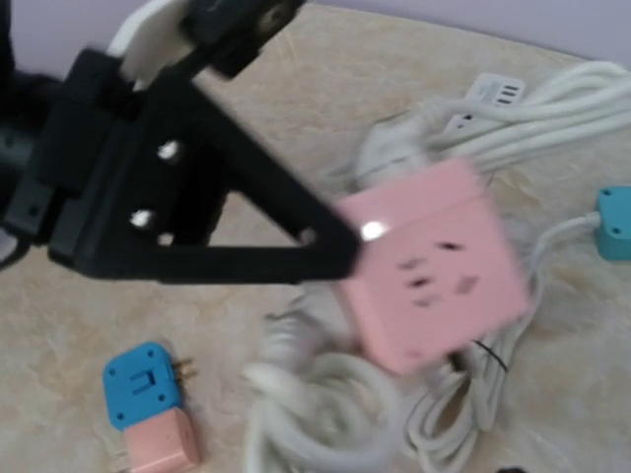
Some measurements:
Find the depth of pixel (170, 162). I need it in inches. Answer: Roughly 5.5 inches.
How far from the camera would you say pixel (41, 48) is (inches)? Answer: Roughly 22.1 inches.
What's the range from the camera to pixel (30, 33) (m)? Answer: Roughly 0.543 meters.
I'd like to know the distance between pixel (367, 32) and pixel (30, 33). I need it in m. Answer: Roughly 0.420 meters.
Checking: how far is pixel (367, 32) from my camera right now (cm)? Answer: Roughly 60.6 centimeters.
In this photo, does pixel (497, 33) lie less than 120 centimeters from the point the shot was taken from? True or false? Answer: True.
